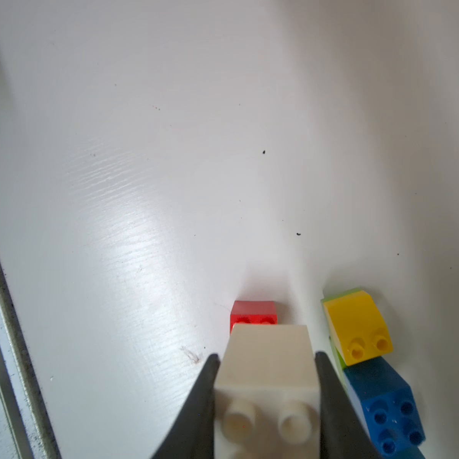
> Hey, how wide's the yellow brick seen at (358,327)?
about 3.5cm
> distance camera the yellow brick seen at (358,327)
about 16.7cm
> Length of the straight line joining the blue brick seen at (381,389) and the yellow brick seen at (358,327)?
about 3.4cm
> Estimate depth: the blue brick seen at (381,389).
about 15.5cm
